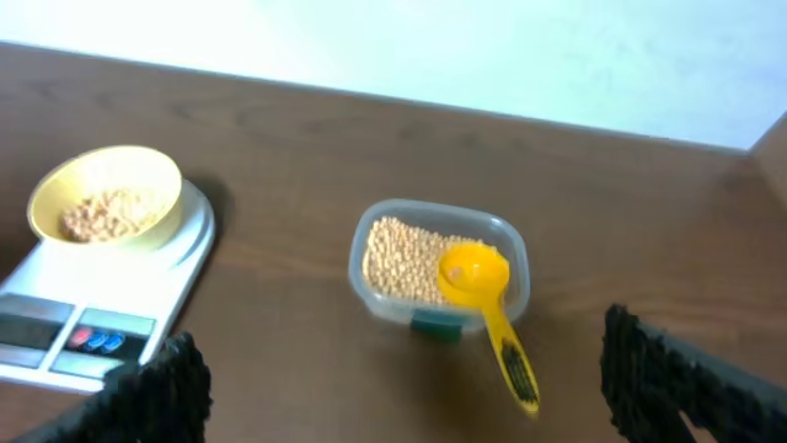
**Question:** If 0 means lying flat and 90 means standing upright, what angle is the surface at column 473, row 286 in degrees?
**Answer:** 26°

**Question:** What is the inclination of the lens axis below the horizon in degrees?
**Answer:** 50°

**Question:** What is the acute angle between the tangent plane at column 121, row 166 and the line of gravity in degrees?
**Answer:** 27°

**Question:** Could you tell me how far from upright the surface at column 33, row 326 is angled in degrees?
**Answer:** 82°

